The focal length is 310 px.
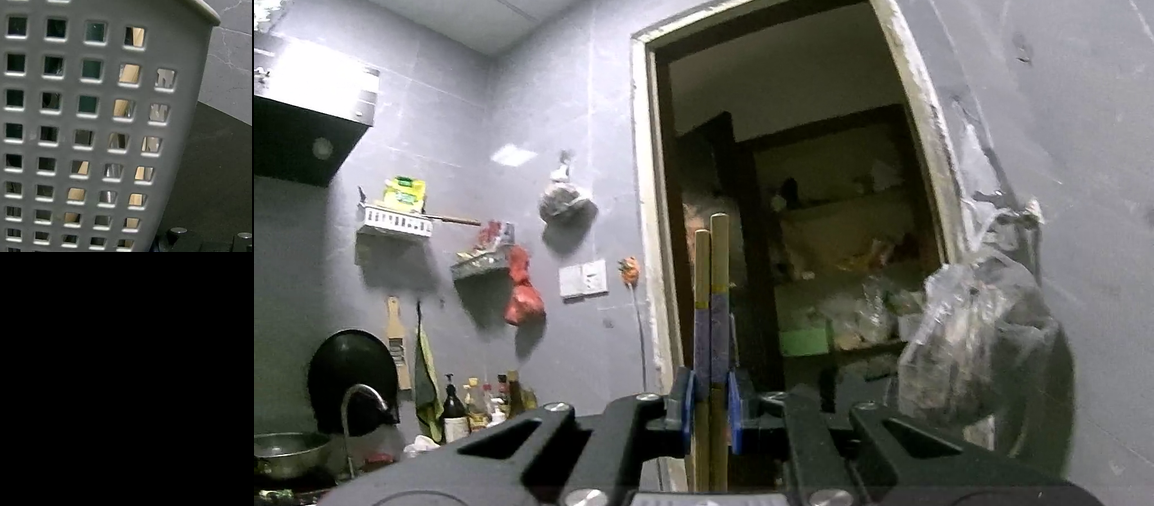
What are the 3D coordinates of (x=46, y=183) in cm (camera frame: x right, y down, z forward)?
(-2.2, 1.6, 8.5)

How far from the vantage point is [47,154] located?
8.2cm

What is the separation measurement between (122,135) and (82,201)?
24mm

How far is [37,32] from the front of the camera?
0.228ft

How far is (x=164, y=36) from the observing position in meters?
0.074

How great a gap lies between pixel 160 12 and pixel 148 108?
0.99 inches

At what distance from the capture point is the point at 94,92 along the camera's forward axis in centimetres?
7.8

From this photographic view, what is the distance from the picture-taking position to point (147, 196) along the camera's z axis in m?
0.093

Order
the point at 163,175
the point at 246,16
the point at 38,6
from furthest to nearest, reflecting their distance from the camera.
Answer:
the point at 246,16 → the point at 163,175 → the point at 38,6

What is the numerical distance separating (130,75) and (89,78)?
11 millimetres

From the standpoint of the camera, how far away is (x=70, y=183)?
0.087 metres

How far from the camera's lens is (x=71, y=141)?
0.268 feet

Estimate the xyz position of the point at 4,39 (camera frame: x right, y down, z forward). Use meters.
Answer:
(-0.028, -0.021, 0.068)

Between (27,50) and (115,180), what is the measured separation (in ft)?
0.144

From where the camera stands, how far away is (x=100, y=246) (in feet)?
0.323

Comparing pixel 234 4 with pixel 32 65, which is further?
pixel 234 4

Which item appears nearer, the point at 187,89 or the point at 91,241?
the point at 187,89

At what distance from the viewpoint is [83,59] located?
0.074 meters

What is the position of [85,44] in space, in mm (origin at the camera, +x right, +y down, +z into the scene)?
(-9, -20, 72)

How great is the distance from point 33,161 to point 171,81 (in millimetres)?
43

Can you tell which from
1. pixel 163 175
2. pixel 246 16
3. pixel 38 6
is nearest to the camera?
pixel 38 6

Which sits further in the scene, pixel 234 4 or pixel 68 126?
pixel 234 4

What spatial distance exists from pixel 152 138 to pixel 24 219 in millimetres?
46
